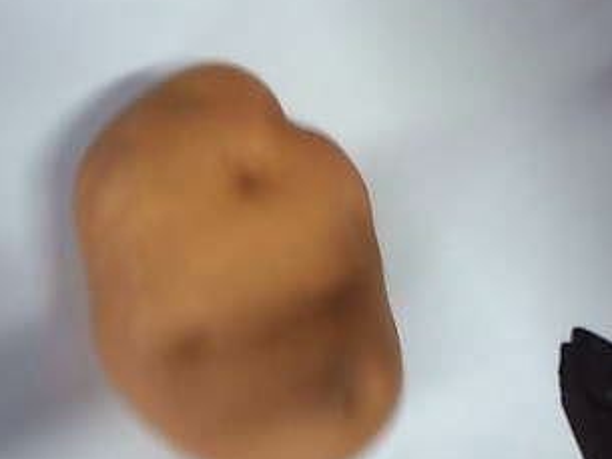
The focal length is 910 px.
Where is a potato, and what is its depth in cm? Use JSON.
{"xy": [235, 269], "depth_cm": 17.9}
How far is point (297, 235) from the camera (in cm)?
18.5
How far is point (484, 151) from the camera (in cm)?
26.2
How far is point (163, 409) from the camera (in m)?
0.180
